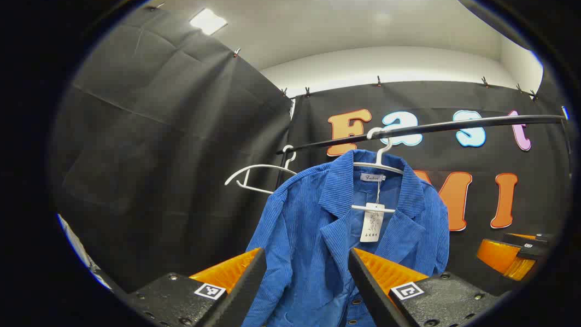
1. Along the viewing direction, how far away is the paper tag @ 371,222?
0.291 m, roughly.
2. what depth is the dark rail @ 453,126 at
Looks like 0.208 m.
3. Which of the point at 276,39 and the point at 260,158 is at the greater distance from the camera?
The point at 276,39 is the more distant one.
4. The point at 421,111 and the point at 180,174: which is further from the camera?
The point at 421,111 is further away.
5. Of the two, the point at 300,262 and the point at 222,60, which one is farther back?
The point at 222,60, it's more distant.
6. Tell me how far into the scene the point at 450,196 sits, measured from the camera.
Estimated at 0.490 m.
